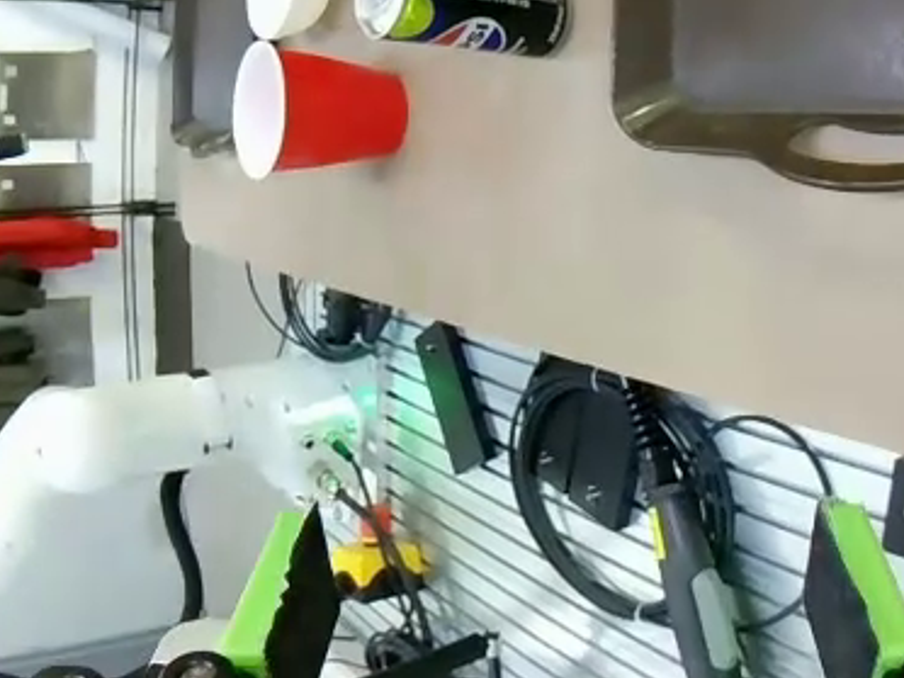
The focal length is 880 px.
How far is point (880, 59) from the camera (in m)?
0.349
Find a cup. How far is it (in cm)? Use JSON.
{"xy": [312, 113], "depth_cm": 57.2}
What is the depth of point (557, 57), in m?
0.509
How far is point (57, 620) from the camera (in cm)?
382.8
